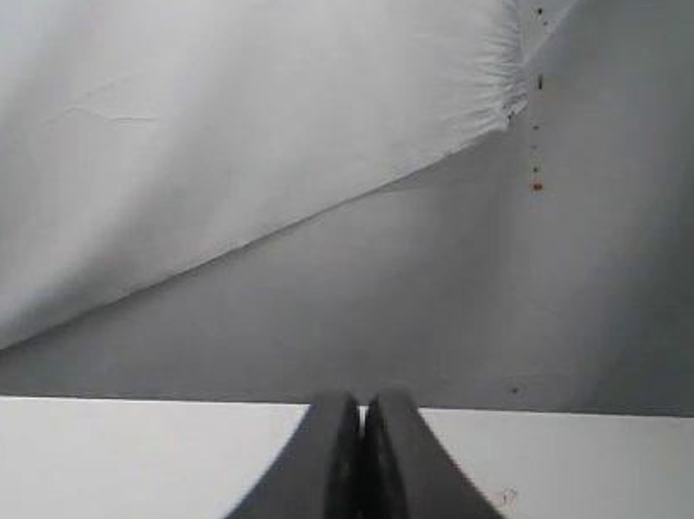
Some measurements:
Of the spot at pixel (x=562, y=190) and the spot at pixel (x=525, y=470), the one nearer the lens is the spot at pixel (x=525, y=470).
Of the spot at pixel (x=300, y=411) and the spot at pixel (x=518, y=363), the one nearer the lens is the spot at pixel (x=300, y=411).
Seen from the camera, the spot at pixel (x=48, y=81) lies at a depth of ninety-three centimetres.
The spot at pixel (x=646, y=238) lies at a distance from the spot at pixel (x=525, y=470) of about forty-four centimetres.
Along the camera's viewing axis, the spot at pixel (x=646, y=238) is ninety-seven centimetres out.
